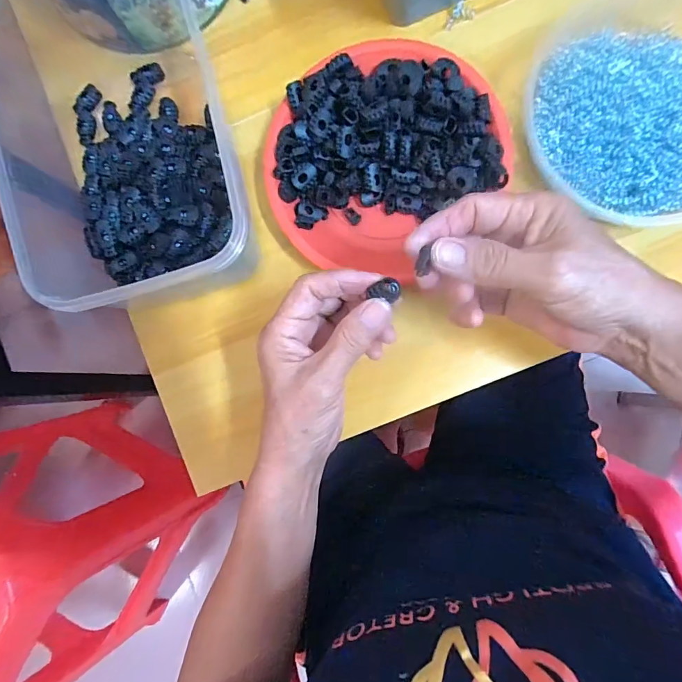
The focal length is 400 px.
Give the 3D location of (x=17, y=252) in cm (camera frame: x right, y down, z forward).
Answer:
(-22.3, -5.9, 28.5)

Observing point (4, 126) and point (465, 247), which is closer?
point (465, 247)

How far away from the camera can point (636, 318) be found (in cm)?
20.2

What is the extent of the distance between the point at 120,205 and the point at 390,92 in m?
0.24

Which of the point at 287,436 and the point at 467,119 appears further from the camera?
the point at 467,119

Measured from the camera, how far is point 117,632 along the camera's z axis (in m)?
0.72

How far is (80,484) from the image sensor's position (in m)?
0.89

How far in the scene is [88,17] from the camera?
361mm

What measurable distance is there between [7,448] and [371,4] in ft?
2.72

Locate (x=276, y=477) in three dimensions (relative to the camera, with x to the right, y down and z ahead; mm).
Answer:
(-42, 89, 251)

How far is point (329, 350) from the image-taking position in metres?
0.23

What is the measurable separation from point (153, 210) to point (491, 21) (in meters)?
0.33

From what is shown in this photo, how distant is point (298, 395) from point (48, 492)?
2.847ft

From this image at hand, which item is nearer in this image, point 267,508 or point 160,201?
point 267,508

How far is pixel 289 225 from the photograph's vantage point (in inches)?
13.24

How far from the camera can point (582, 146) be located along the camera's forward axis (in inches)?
12.83

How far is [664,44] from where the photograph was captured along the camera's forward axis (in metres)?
0.32

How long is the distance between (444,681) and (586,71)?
42.9 cm

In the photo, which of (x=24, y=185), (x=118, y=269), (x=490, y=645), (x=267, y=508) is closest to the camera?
(x=490, y=645)

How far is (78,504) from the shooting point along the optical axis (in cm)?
88.9

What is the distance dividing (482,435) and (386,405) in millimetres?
120

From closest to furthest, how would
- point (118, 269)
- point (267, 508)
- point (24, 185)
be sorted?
point (267, 508) < point (24, 185) < point (118, 269)

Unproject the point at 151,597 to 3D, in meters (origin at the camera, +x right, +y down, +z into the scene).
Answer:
(-0.383, 0.522, 0.772)
